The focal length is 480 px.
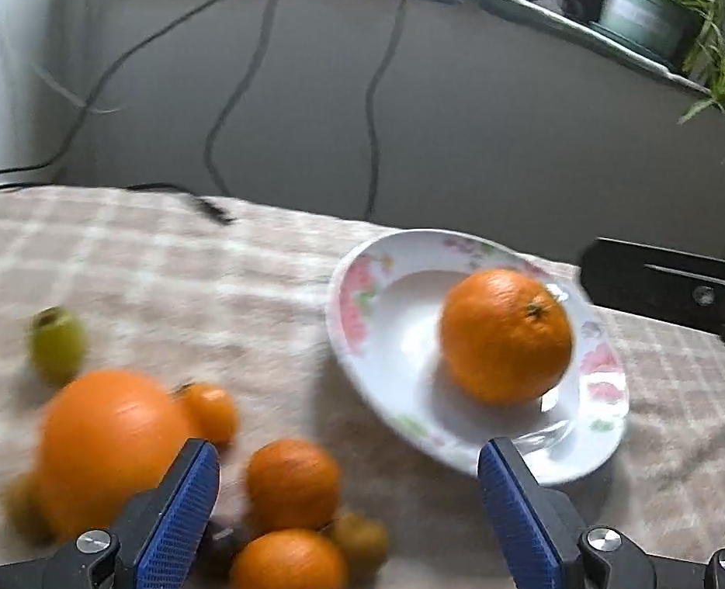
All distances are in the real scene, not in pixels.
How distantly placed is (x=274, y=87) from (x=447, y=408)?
44.6cm

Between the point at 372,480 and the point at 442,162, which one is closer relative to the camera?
the point at 372,480

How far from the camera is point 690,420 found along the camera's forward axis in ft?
0.961

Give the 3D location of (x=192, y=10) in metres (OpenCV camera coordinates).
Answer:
(-0.188, -0.323, 0.445)

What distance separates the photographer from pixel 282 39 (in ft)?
1.604

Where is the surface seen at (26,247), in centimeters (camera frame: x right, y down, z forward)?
(-21.7, -3.3, 25.3)

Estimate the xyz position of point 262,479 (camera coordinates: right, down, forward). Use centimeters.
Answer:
(-3.6, 6.7, 16.2)

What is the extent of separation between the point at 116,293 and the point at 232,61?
0.370 meters

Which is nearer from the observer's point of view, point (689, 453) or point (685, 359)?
point (689, 453)

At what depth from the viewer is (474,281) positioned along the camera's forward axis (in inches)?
9.65

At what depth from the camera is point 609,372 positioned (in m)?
0.259

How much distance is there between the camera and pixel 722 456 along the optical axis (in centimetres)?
27.1

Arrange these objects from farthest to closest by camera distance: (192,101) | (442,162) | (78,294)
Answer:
(442,162) > (192,101) > (78,294)

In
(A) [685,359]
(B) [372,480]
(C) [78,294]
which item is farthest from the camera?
(A) [685,359]

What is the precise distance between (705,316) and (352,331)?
0.534 ft

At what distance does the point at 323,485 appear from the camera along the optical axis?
16.5 cm

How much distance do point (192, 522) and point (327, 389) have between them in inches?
5.87

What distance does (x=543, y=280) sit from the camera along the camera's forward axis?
0.309 m

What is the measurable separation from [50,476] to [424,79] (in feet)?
1.833

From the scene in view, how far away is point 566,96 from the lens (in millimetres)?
564

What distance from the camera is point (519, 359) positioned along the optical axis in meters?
0.217

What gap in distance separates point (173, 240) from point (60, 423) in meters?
0.182

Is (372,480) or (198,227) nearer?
(372,480)
